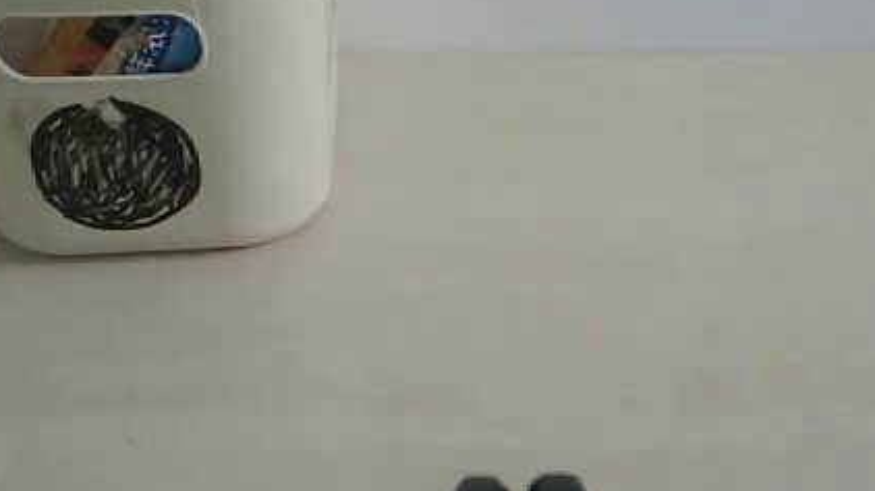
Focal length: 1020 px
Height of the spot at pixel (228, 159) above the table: 5cm
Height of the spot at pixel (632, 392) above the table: 0cm
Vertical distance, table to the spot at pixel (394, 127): 0cm
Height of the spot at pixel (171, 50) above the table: 10cm
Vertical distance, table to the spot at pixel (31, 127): 7cm
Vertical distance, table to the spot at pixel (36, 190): 4cm
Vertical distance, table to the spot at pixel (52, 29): 9cm
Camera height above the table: 27cm
